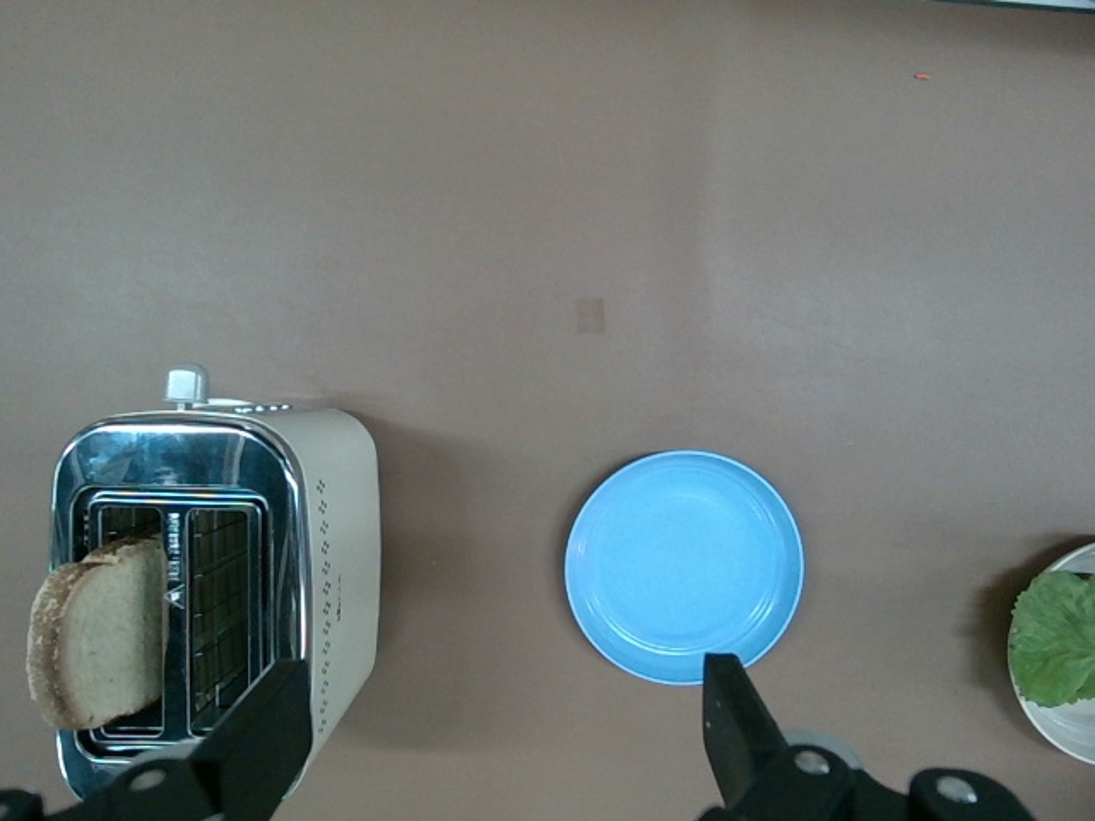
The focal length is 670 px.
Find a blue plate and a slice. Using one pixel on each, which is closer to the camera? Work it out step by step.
Blue plate: at (686, 546), depth ≈ 56.7 cm
Slice: at (96, 614), depth ≈ 36.9 cm
Depths: 36.9 < 56.7
Closer to the camera: slice
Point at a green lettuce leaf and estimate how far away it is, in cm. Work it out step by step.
Pixel: (1051, 642)
Edges: (1052, 572), (1052, 707)
Span in pixels = 707 − 572 = 135 px
Real span ≈ 10.9 cm
Depth = focal length × real span ÷ span in pixels = 670 × 10.9 ÷ 135 = 54.1 cm
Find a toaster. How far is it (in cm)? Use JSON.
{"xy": [257, 496], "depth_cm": 38.9}
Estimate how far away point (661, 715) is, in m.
0.582
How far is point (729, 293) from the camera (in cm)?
56.2
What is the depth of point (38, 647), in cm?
34.6
